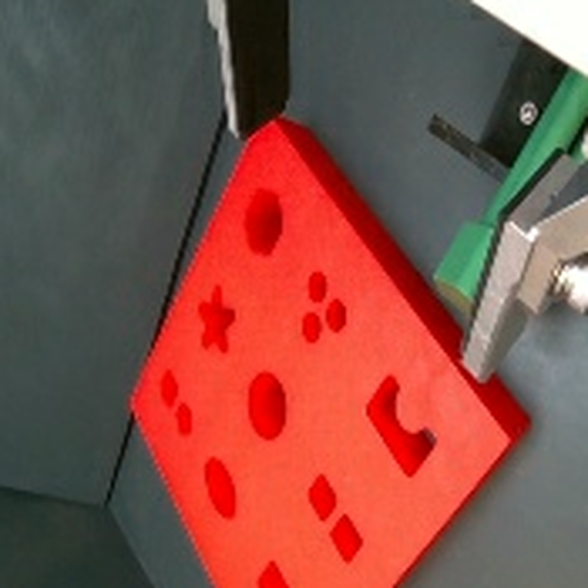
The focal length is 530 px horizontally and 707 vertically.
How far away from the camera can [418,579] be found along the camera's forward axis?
0.349 m

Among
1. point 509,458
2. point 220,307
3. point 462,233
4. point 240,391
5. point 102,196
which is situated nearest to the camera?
point 462,233

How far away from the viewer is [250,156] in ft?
1.234

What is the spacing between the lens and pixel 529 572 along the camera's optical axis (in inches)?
12.00

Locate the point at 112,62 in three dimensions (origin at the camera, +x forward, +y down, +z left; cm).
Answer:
(43.2, -13.8, 14.4)

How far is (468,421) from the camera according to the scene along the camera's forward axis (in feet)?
0.915

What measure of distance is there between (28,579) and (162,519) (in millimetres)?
126

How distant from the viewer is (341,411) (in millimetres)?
330

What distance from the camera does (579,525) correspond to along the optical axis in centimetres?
28.8

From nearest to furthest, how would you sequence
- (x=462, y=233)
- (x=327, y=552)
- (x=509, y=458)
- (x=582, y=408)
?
(x=462, y=233) < (x=582, y=408) < (x=509, y=458) < (x=327, y=552)

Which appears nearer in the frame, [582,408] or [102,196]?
[582,408]

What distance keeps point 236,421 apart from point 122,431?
20.7 centimetres

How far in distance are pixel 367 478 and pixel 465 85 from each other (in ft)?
0.642

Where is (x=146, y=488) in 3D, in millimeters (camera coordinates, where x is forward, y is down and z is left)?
(529, 147, 147)

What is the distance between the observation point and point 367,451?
1.042 feet

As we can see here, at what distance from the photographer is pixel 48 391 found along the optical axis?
51.6cm

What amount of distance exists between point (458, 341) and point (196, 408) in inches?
8.08

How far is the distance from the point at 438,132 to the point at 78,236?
0.333m

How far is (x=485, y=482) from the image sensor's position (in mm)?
305

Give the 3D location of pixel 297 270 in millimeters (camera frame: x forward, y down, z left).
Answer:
(351, -11, -3)

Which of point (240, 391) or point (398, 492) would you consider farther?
point (240, 391)

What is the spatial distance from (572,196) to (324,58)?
325mm
